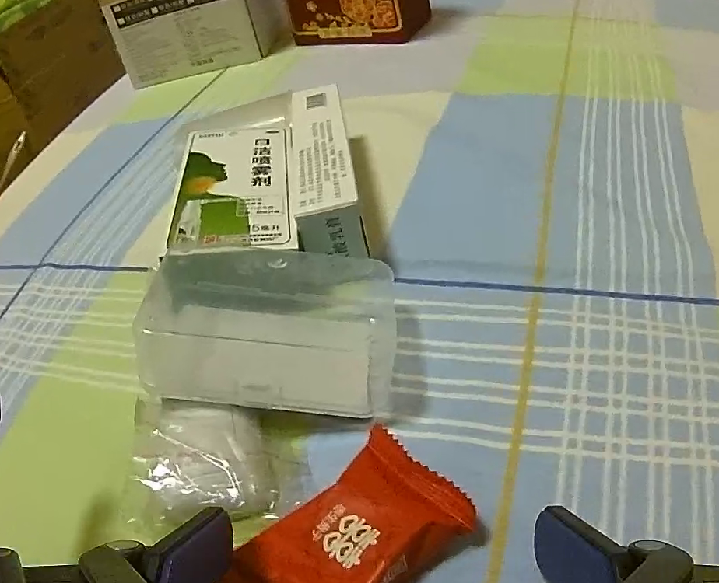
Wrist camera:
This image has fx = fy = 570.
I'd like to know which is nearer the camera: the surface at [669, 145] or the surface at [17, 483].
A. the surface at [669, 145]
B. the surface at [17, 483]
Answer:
B
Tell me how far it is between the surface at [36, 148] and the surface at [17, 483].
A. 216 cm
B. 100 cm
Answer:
B
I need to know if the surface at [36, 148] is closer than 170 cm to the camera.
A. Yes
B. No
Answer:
A
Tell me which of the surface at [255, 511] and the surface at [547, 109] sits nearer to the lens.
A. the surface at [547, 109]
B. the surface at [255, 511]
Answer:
B
